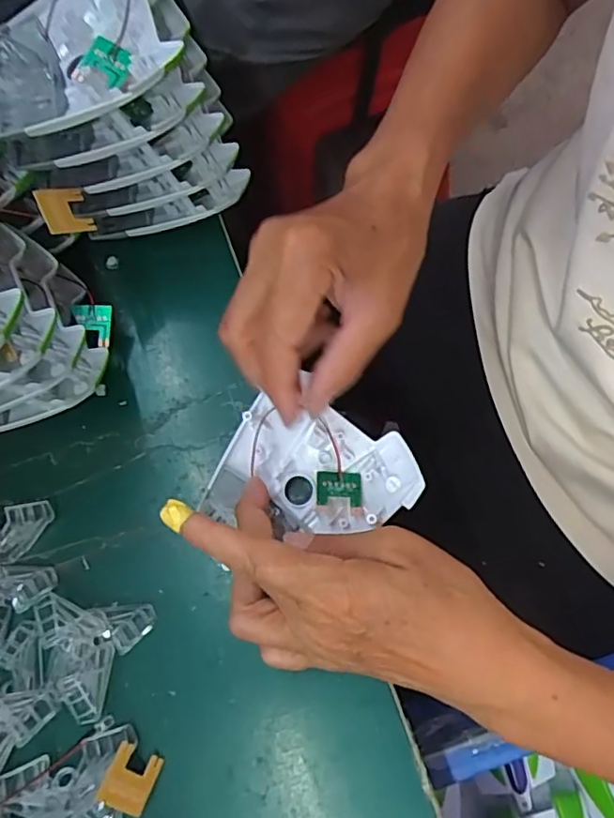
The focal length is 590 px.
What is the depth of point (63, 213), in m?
0.315
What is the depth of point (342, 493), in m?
0.311
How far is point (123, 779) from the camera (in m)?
0.281
